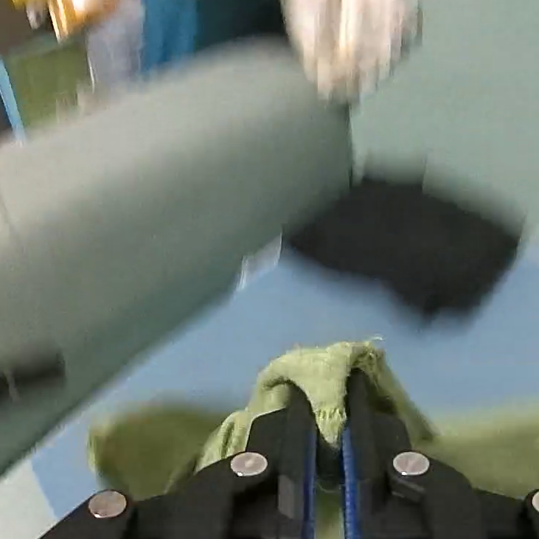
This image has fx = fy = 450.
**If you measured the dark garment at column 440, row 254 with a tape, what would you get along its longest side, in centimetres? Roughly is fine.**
~19 centimetres

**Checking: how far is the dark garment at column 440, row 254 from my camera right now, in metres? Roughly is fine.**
~0.42 metres

